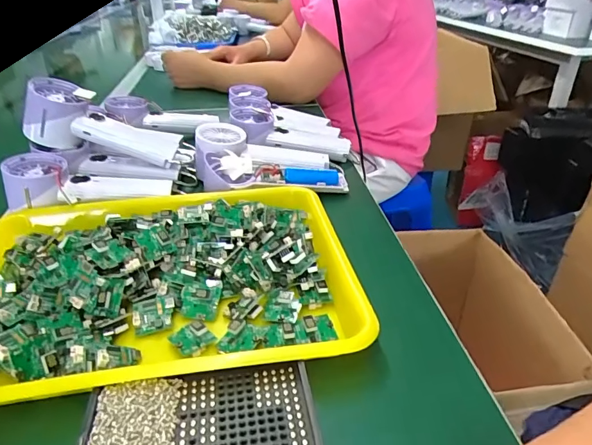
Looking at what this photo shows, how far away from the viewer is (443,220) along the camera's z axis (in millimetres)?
1719

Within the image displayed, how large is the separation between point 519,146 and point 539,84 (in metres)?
0.98

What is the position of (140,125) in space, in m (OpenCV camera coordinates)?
(-0.226, -0.140, 0.630)

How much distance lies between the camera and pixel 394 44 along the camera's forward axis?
86.4 cm

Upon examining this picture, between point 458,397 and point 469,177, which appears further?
point 469,177

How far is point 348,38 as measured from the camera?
780mm

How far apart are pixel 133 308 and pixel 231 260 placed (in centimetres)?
8.9

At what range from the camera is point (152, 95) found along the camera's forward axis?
1.02 m

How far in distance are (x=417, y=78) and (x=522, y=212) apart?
74.6 centimetres

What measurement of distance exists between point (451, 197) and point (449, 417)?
1.50 m

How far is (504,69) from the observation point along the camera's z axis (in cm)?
236.3

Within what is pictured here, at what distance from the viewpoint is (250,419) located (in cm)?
26.7

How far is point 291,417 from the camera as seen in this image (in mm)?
268

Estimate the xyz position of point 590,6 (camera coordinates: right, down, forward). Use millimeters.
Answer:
(896, -658, 1320)

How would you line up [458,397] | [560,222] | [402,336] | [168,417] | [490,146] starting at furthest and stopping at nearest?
1. [490,146]
2. [560,222]
3. [402,336]
4. [458,397]
5. [168,417]

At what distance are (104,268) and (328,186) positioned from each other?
0.895 feet

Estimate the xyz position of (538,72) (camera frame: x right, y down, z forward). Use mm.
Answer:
(1259, -779, 2252)

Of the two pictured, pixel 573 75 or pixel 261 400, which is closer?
pixel 261 400

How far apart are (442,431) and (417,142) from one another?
0.80 m

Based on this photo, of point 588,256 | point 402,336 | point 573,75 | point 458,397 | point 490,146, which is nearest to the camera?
point 458,397

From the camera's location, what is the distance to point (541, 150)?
4.461ft

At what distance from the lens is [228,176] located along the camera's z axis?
493mm
